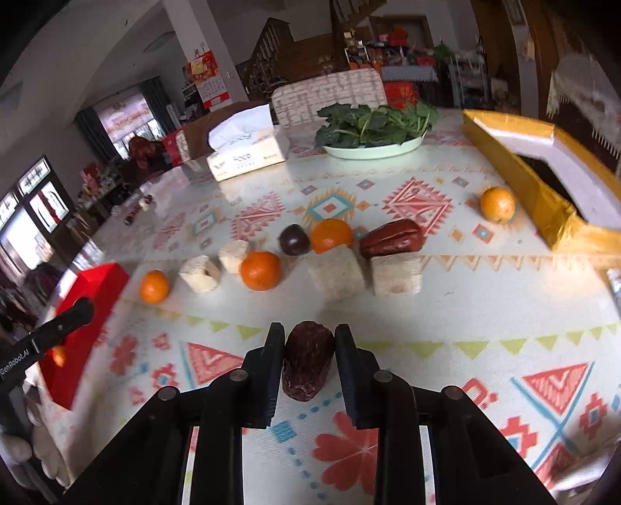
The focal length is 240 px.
Q: Suppose a bug flipped the camera feed horizontally. Would the large red date at <391, 238> then show up to the right or left of the dark plum?
A: Left.
Q: Moving the dark plum and the dark red date at <308, 359> only sideways so that one eclipses the other as seen from the camera, which gets eclipsed, the dark red date at <308, 359> or the dark plum?
A: The dark plum.
Q: In a mirror-image copy of this picture, where would the dark plum be relative to the large red date at <391, 238>: left or right?
A: Right.
Q: If someone wrongly assumed the dark red date at <308, 359> and the dark plum were equally far from the camera, would they underestimate or overestimate how big the dark plum is compared with the dark red date at <308, 359>?
A: Underestimate.
